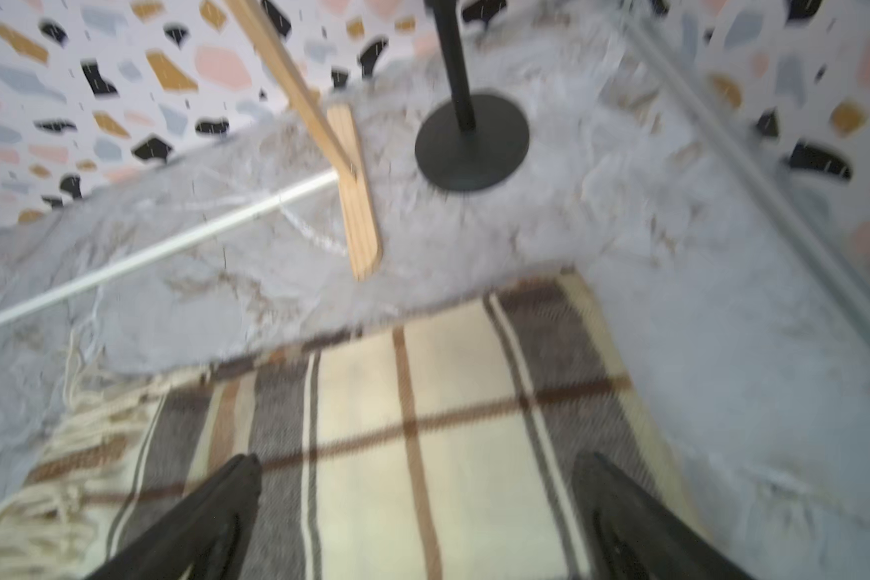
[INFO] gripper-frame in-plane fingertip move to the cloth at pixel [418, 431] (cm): left: 0.2, down: 9.4
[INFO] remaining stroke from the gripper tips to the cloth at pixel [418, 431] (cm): 9.2
